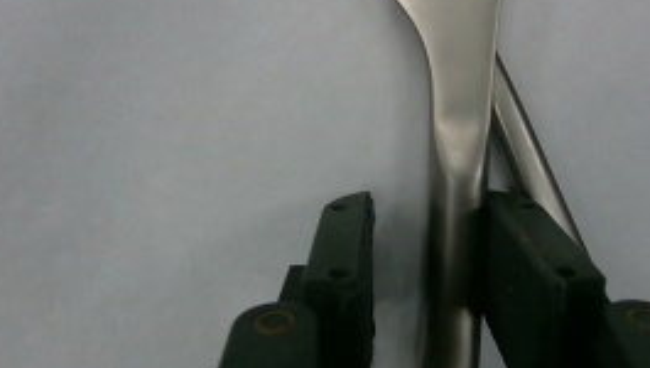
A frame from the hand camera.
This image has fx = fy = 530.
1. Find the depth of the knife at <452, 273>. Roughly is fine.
88mm
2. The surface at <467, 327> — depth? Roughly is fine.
89mm
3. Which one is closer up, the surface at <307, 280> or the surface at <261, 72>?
The surface at <307, 280>
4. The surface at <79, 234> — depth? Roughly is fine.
111mm
